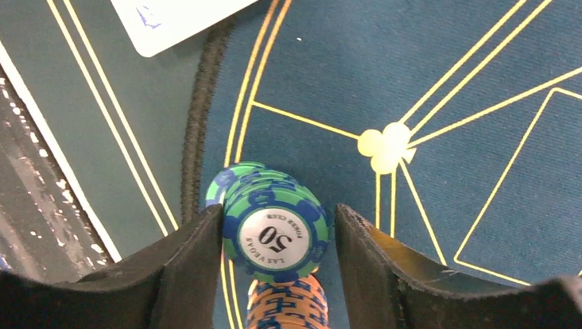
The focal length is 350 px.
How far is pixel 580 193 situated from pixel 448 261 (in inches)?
2.54

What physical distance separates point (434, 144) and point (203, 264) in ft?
0.360

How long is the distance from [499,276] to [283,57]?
15.0cm

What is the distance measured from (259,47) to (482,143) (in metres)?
0.105

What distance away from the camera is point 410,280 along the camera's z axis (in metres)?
0.071

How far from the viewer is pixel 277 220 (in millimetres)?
127

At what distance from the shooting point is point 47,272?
7.68 inches

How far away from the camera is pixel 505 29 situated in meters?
0.138

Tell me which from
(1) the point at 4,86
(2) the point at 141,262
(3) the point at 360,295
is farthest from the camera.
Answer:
(1) the point at 4,86

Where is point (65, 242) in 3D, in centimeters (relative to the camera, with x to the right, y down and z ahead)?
(-12.7, 4.4, 18.8)

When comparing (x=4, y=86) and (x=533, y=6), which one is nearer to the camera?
(x=533, y=6)

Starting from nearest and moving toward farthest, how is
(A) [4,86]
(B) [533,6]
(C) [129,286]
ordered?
1. (C) [129,286]
2. (B) [533,6]
3. (A) [4,86]

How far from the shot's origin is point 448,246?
0.170 m

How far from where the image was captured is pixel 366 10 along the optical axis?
0.457 ft

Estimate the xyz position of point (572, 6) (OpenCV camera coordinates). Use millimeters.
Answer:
(108, -60, 134)

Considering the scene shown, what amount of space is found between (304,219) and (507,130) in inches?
3.84

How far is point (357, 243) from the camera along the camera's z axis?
111 millimetres

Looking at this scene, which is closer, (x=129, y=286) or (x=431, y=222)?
(x=129, y=286)

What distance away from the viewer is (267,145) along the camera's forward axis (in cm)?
15.9

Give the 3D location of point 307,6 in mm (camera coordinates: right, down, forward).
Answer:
(6, -64, 140)

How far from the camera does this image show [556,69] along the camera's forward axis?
0.464 feet

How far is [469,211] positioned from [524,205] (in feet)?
0.080
